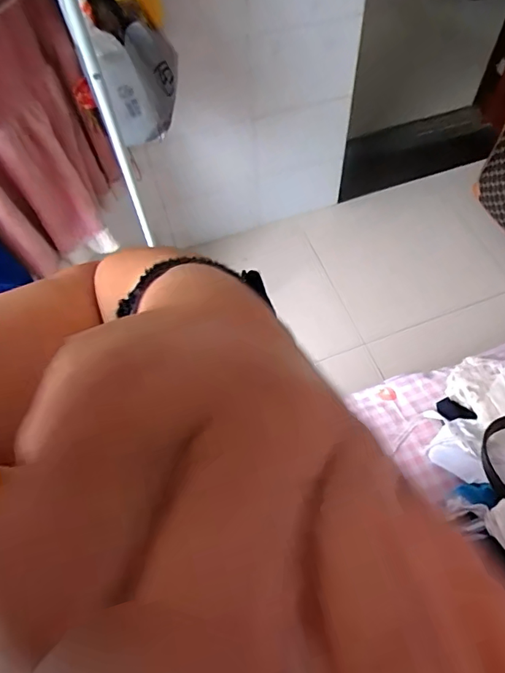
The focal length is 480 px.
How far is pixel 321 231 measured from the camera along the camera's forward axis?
5.674ft

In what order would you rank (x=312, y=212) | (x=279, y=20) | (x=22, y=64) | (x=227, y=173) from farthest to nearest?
1. (x=312, y=212)
2. (x=227, y=173)
3. (x=279, y=20)
4. (x=22, y=64)

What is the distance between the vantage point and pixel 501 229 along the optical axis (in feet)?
5.179

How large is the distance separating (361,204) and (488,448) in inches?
45.77

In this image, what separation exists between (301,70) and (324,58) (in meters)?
0.072

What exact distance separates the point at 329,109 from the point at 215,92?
342mm

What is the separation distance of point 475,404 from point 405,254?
36.61 inches

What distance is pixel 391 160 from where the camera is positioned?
172.4cm

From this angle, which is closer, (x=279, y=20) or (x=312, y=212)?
(x=279, y=20)

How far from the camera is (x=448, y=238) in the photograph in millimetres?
1671

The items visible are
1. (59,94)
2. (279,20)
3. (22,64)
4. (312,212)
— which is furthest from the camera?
(312,212)

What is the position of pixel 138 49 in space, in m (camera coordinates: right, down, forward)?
(-0.203, -0.511, 0.821)

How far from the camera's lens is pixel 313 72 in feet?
4.147

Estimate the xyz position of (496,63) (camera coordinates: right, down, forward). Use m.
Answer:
(0.910, -1.017, 1.651)

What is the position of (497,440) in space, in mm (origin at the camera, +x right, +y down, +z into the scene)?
(433, 180, 846)

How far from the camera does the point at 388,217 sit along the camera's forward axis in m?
1.729

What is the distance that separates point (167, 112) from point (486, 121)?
147.4 cm

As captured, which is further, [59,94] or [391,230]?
[391,230]

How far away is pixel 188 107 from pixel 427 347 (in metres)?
1.107

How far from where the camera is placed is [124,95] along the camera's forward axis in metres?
0.878

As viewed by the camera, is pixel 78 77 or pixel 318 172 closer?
pixel 78 77

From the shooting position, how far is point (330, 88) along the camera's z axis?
1.313 m

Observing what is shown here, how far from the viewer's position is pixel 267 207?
1.667 m
